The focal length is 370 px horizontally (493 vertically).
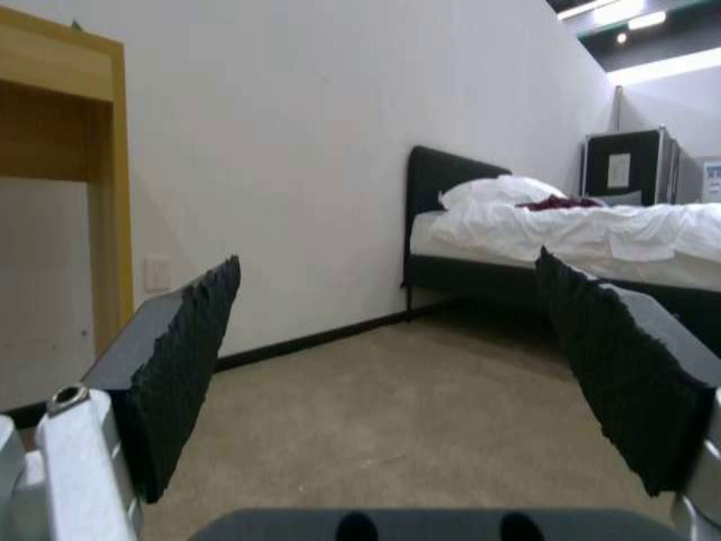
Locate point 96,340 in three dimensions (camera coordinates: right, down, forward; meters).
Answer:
(-0.811, 0.163, 1.106)

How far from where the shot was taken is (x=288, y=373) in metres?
1.514

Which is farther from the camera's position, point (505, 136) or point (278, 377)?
point (505, 136)

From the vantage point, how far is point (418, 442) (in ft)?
3.565

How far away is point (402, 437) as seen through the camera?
111.0 centimetres

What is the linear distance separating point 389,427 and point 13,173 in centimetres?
119.9

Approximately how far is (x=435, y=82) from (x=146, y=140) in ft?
5.871

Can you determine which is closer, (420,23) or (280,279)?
(280,279)

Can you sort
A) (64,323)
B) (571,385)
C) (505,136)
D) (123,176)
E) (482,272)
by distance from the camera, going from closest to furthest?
(123,176)
(64,323)
(571,385)
(482,272)
(505,136)

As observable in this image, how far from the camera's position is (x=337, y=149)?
1891mm

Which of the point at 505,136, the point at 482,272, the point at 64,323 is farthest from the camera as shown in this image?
the point at 505,136

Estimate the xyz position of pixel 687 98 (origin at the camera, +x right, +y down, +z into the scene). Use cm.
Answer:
(427.1, -167.1, 478.1)

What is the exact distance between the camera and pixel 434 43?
2388 mm

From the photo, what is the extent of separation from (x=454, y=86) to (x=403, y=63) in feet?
1.787

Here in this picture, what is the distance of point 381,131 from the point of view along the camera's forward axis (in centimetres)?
209.6

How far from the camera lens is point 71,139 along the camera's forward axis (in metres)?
1.042

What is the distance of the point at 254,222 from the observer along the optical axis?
159.3 cm

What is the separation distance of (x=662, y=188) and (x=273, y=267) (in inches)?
182.23

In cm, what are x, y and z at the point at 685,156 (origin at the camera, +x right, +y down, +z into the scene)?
(421.8, -109.6, 474.6)

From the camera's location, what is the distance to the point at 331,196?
187.9cm

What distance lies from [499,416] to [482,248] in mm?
799

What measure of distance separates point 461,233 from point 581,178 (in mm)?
3483
